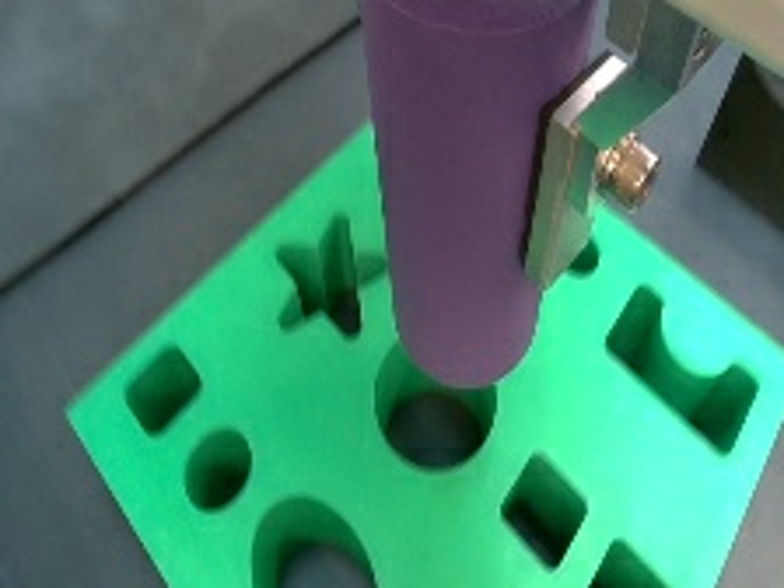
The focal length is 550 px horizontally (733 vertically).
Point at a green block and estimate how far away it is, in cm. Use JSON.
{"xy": [568, 572], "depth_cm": 20.6}
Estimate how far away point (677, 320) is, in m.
0.256
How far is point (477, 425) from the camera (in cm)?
27.6
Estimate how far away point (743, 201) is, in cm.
35.6
